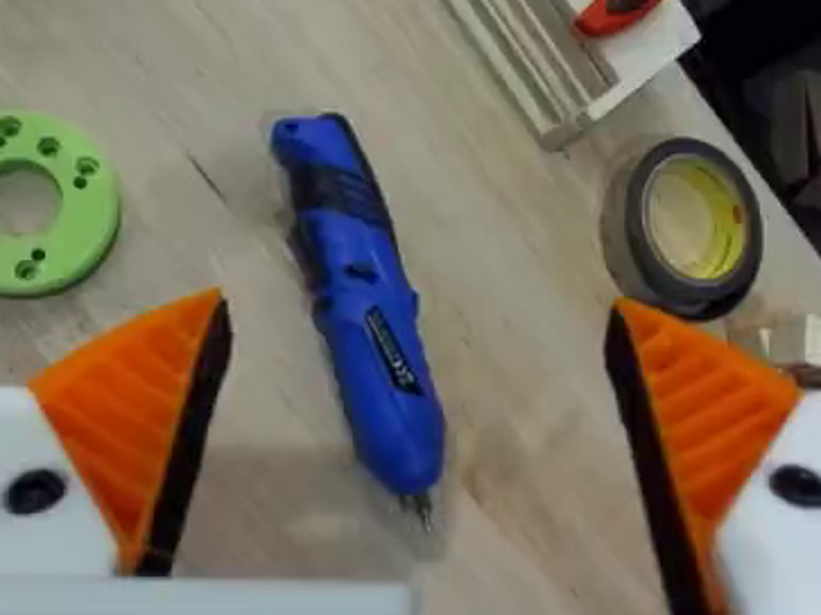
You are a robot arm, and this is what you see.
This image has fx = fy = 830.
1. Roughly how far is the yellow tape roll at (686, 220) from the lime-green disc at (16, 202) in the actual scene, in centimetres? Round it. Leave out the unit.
40
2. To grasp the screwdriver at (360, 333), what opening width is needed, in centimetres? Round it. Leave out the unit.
5
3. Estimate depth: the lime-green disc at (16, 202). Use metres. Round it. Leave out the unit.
0.40
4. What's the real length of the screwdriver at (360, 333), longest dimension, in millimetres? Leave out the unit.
224
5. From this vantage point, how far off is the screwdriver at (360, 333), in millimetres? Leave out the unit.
413
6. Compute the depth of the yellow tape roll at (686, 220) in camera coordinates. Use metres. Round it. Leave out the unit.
0.54
